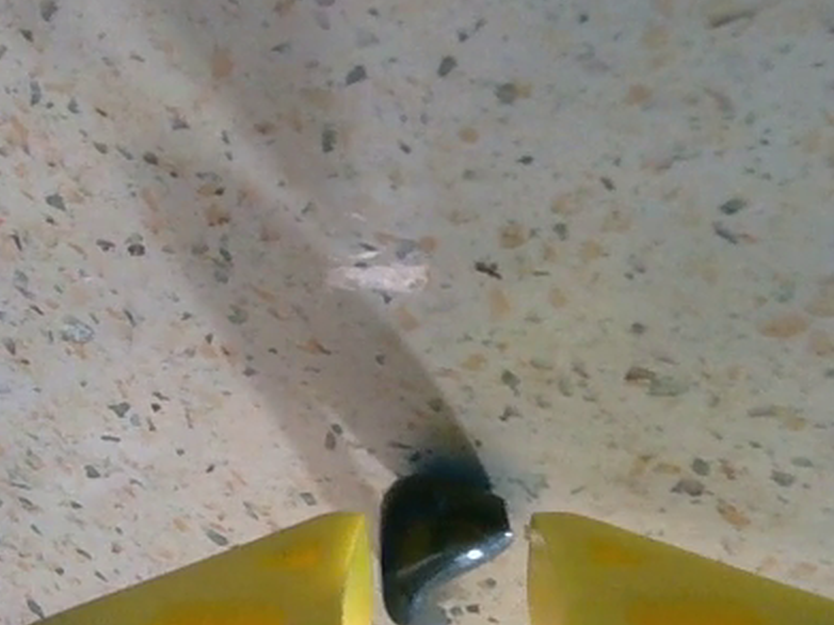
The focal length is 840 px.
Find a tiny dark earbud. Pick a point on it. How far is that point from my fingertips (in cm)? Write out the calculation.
Where the fingertips would meet: pixel (448, 553), depth ≈ 9.3 cm
Tiny dark earbud: pixel (438, 538), depth ≈ 10.0 cm
Ahead = object depth - fingertip depth = 10.0 - 9.3 = 0.7 cm
Right of the fingertips ≈ -0.1 cm
Down from the fingertips ≈ 0.1 cm
Straight-line distance = √(ahead² + right² + down²) = √(0.7² + (-0.1)² + 0.1²) = 0.7 cm
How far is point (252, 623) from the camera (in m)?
0.07
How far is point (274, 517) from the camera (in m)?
0.12
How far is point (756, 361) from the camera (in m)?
0.09
